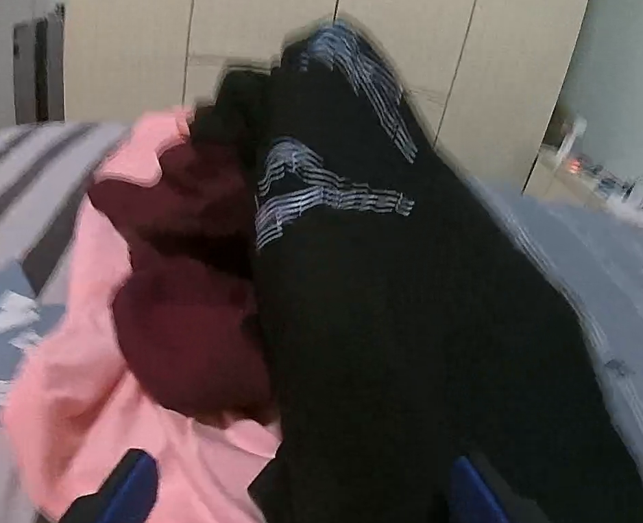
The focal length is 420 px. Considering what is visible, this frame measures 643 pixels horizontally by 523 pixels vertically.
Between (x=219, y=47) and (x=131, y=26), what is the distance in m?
0.27

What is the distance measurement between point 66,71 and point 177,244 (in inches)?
48.01

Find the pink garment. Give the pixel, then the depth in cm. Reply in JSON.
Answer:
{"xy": [78, 380], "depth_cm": 17.7}

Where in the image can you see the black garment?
(407,325)

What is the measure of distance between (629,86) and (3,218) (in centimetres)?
201.3

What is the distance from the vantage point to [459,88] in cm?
124.5

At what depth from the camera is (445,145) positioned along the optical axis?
4.416 feet

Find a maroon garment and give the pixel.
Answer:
(188, 298)

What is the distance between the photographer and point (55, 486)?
0.462ft

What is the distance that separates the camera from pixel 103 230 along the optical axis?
28.9 cm

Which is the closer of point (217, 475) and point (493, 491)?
point (493, 491)

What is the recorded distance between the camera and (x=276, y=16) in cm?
107.9

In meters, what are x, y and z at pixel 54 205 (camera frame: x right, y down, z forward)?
(-0.245, -0.063, 0.339)

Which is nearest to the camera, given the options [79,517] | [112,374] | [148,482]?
[79,517]

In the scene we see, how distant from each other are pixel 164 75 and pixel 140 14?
8.58 inches

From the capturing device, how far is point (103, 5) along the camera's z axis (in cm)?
96.3

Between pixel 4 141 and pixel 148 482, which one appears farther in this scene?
pixel 4 141

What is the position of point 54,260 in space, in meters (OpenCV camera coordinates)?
(-0.201, -0.009, 0.278)

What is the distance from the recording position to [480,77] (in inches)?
48.34

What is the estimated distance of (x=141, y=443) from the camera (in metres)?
0.17
